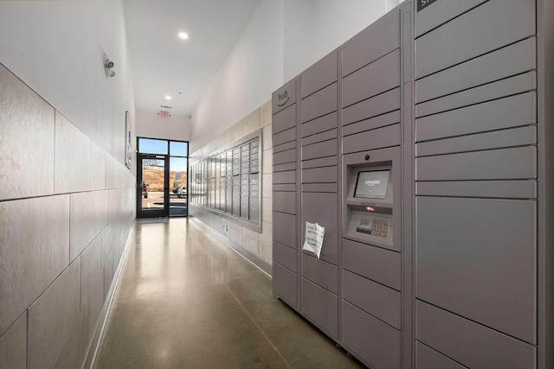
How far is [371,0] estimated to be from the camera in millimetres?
2385

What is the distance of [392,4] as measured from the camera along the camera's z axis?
2.25 meters

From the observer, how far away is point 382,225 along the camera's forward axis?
5.17ft

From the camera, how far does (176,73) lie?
247 inches

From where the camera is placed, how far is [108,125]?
254 centimetres

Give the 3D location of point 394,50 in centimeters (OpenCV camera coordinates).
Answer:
(65, -75, 145)

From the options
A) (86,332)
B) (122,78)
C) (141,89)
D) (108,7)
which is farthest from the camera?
(141,89)

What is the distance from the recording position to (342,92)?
1.80 metres

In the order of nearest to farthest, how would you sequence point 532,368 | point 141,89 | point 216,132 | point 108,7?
point 532,368
point 108,7
point 216,132
point 141,89

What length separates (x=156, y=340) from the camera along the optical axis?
1921mm

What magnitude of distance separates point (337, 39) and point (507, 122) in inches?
91.1

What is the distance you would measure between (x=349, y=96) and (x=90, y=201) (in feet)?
5.99

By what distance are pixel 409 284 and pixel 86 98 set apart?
2182 millimetres

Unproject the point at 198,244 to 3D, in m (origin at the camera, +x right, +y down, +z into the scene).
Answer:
(-1.56, 1.19, 5.17)

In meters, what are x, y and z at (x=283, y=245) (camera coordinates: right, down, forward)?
(0.06, 0.59, 2.51)

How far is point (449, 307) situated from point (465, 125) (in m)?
0.82

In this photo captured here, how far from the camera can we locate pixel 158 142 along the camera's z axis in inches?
378

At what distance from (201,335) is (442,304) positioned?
65.9 inches

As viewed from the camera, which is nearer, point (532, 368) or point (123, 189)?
point (532, 368)

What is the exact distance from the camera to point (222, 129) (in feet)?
18.8

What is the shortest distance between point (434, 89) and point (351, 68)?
0.62 metres

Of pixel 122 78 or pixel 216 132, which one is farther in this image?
pixel 216 132

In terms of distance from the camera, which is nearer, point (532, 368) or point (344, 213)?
point (532, 368)
